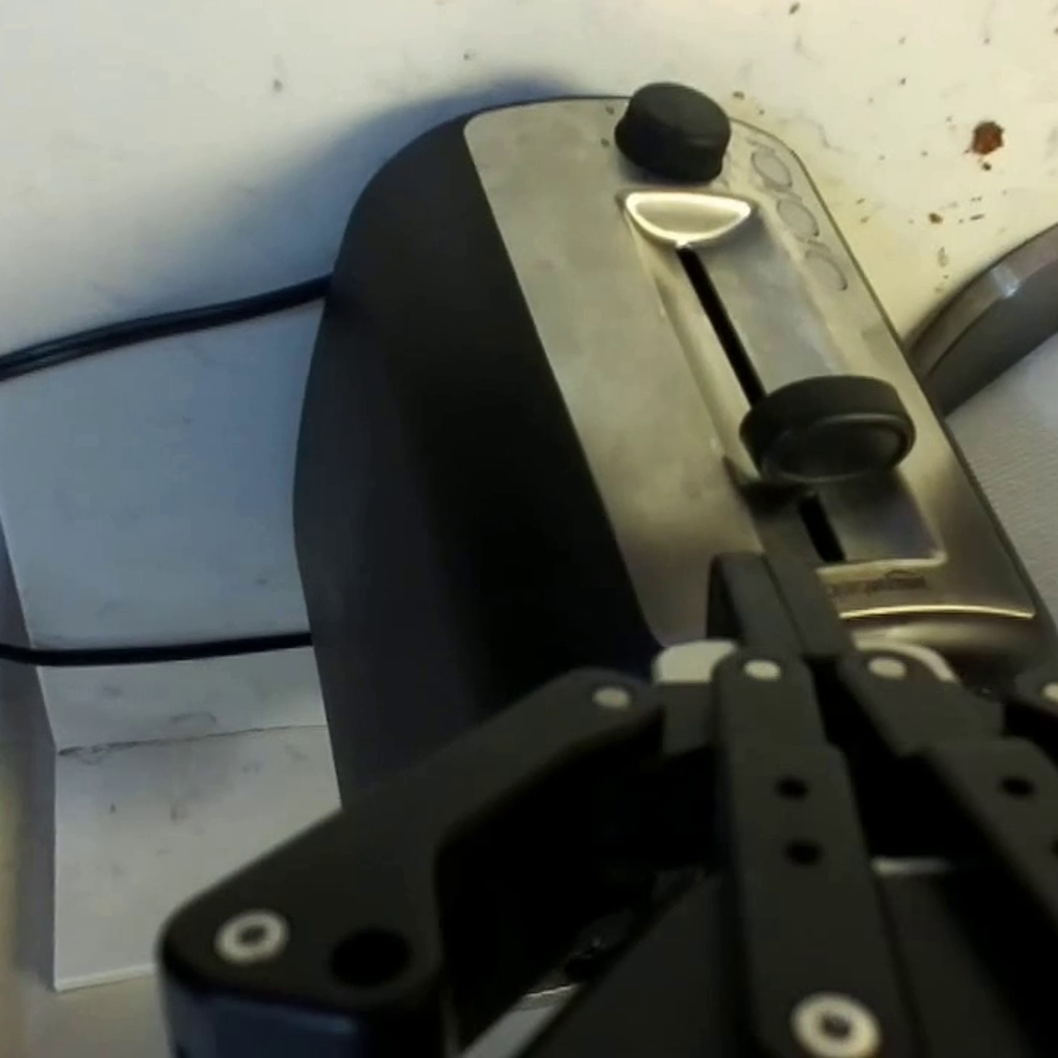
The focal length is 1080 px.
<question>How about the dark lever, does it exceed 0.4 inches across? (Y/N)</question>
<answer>Y</answer>
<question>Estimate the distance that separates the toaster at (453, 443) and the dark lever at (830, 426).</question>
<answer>about 3.3 inches</answer>
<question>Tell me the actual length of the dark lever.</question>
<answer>about 1.3 inches</answer>
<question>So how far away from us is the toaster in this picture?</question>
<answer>about 9.5 inches</answer>
